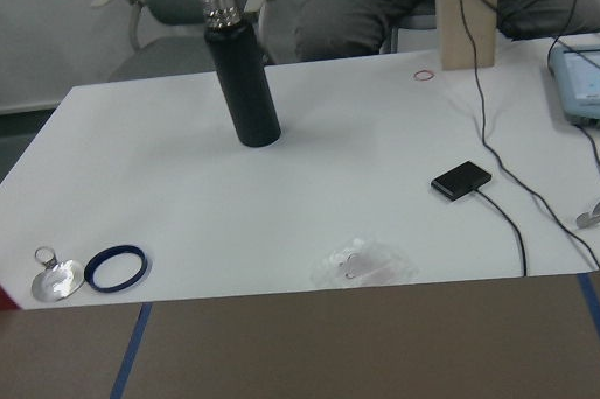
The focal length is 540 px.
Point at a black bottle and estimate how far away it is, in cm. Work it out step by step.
Position in the image: (229, 35)
Endpoints: (217, 75), (261, 60)
Size in the image = sqrt((261 - 217)^2 + (75 - 60)^2) = 46 px
True size ≈ 6.6 cm
Depth = focal length * true size / size in the image = 540 * 6.6 / 46 = 77.5 cm
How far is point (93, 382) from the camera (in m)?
0.461
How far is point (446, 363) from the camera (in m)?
0.426
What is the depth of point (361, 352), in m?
0.451
